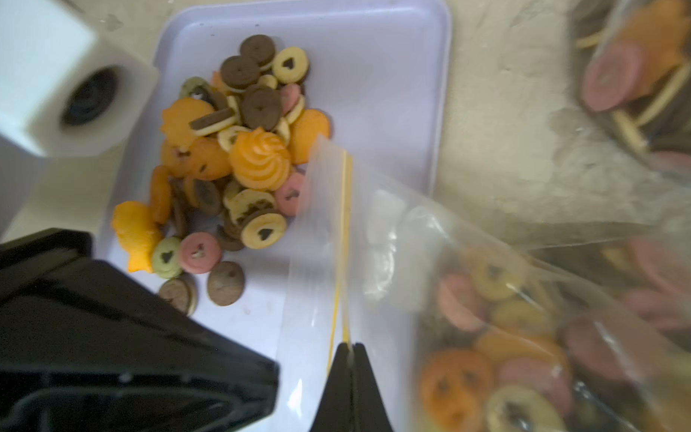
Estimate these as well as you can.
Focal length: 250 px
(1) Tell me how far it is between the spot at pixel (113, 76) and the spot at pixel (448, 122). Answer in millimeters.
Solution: roughly 178 millimeters
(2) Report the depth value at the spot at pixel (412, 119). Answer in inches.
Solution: About 7.2 inches from the camera.
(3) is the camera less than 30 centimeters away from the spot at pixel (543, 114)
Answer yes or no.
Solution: yes
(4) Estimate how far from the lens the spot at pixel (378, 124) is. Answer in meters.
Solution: It's 0.188 meters away.
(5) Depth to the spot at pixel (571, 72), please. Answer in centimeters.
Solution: It's about 16.6 centimeters away.
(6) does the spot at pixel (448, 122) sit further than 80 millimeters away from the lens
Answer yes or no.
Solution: yes
